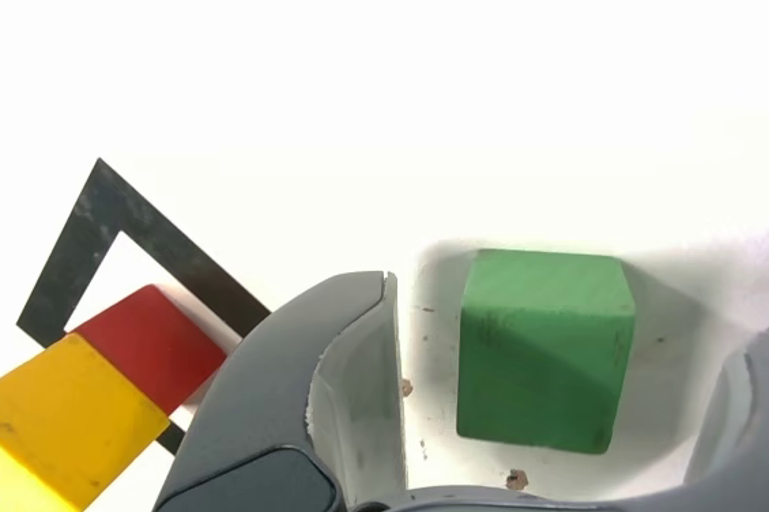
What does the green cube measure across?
1.5 inches
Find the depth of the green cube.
4.8 inches
